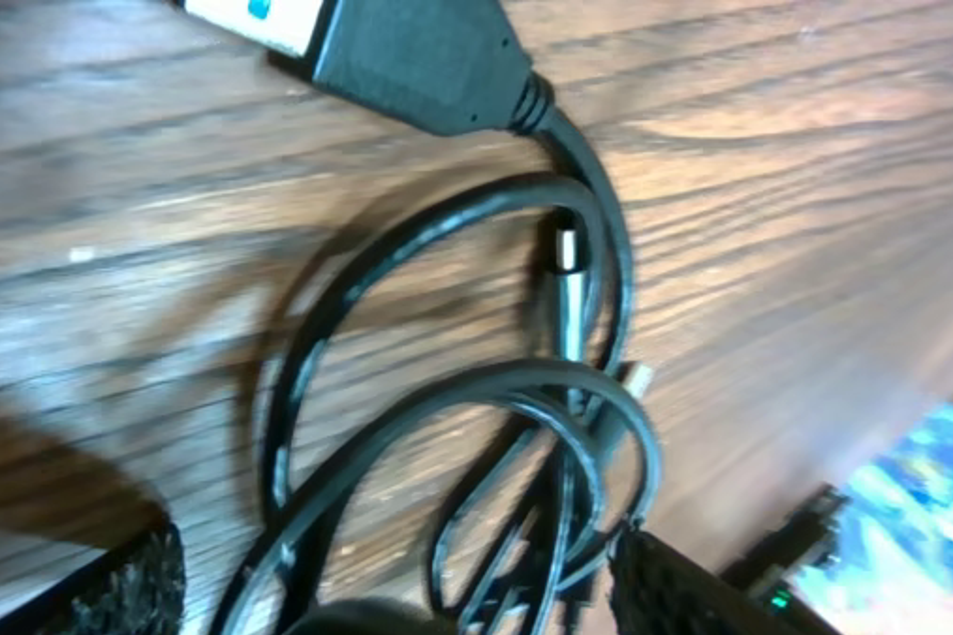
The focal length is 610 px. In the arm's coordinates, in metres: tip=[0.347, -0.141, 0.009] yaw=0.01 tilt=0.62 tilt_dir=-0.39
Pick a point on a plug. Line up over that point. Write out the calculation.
Plug: pixel (425, 59)
Spot straight below the gripper: (332, 463)
Error right in the picture ≈ 0.015 m
Error up in the picture ≈ 0.067 m
Picture right, in the arm's axes = (cos(yaw), sin(yaw)) = (cos(0.01), sin(0.01)) = (1.000, 0.010)
Picture up, in the arm's axes = (-sin(yaw), cos(yaw)) = (-0.010, 1.000)
Move = error right · picture right + error up · picture up = 0.015 · (1.000, 0.010) + 0.067 · (-0.010, 1.000) = (0.014, 0.067) m
Target = tip + move = (0.347, -0.141) + (0.014, 0.067) = (0.361, -0.074) m
Length of the move = √(0.014² + 0.067²) = 0.068 m
Lined up already (within 0.02 m)? 0.068 ≥ 0.02, so no
